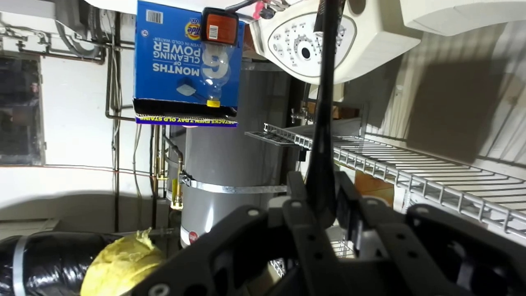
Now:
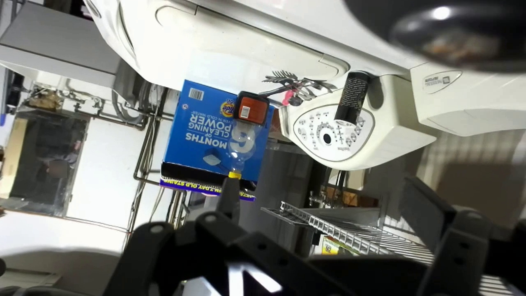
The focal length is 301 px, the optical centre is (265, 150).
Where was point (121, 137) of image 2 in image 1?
[81, 75]
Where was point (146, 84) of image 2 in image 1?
[93, 10]
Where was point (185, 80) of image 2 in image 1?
[139, 1]
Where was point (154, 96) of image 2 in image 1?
[106, 23]
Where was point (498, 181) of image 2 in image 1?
[476, 78]
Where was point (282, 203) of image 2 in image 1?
[265, 125]
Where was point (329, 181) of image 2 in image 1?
[309, 96]
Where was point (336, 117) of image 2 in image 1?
[315, 29]
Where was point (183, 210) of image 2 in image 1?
[166, 142]
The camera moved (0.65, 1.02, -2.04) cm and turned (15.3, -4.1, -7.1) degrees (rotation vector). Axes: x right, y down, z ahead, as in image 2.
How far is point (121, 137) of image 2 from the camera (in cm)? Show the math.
Same point in image 1: (81, 75)
Lens distortion: small
Corrected for the turn = (81, 75) rotated by (-15.3, 4.1, 7.1) degrees = (121, 139)
Parallax in y = 139 - 137 = 2 px, too small to triangulate
Estimated depth ≈ 193.4 cm
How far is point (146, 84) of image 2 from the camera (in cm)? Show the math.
Same point in image 1: (93, 10)
Lens distortion: small
Corrected for the turn = (93, 10) rotated by (-15.3, 4.1, 7.1) degrees = (145, 86)
Parallax in y = 86 - 84 = 2 px, too small to triangulate
Estimated depth ≈ 186.7 cm
